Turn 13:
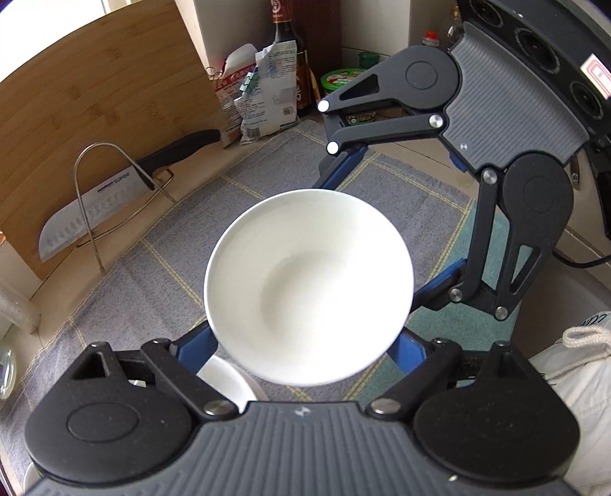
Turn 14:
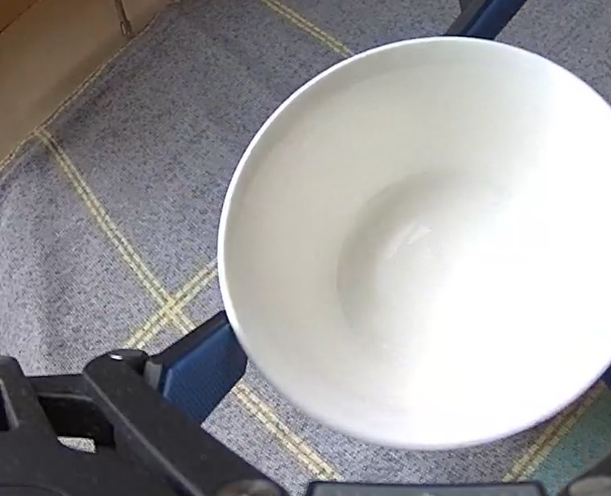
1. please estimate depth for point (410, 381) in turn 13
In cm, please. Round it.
7
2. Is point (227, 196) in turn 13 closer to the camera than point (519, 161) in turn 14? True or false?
False.
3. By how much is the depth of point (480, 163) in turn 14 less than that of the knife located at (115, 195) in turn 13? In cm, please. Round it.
12
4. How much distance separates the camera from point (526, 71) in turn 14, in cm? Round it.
14
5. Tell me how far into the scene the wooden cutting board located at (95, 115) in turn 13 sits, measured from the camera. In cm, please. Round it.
24
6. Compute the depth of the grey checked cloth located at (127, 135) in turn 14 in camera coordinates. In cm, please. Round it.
31
